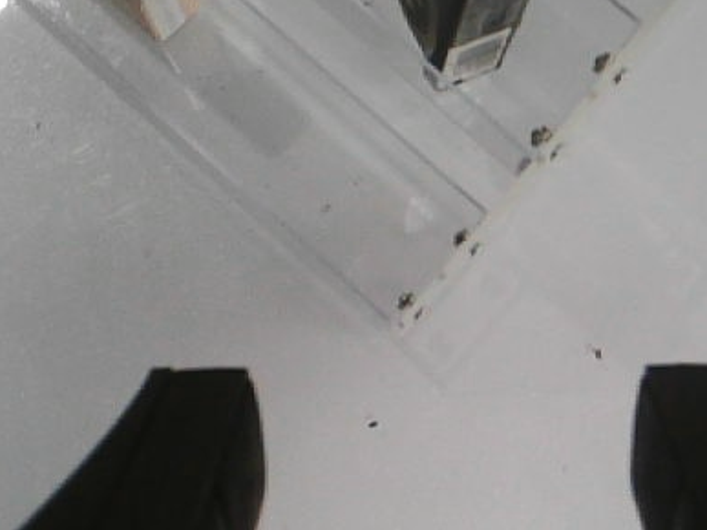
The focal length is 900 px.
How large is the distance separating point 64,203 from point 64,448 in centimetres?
8.8

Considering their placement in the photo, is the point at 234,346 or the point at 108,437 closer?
the point at 108,437

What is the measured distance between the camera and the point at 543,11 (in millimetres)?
360

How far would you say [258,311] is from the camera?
1.117 feet

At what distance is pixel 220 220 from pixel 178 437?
0.250 metres

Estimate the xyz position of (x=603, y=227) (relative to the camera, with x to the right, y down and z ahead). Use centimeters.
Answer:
(9.8, -1.4, 34.6)

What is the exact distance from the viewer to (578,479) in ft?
1.089

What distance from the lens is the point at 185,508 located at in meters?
0.089

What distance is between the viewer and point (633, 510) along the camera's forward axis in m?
0.330

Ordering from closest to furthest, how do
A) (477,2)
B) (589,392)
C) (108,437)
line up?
(108,437)
(477,2)
(589,392)

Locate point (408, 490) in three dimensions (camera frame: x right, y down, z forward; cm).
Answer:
(2.0, 8.0, 33.1)

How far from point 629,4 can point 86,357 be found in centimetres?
25.4

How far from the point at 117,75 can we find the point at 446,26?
0.171m

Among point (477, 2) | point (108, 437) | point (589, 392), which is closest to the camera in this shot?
point (108, 437)

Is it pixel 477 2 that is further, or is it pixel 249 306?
pixel 249 306

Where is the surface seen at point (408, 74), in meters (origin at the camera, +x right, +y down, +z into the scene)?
(0.022, -0.077, 0.356)

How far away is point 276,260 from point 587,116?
136 mm

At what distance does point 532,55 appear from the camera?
35.7 centimetres

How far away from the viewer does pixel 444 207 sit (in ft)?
1.138

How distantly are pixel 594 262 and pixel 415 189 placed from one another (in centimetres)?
7.5

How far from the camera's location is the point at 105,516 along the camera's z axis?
0.089m

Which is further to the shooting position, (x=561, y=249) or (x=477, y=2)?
(x=561, y=249)

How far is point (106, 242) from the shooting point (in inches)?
13.55
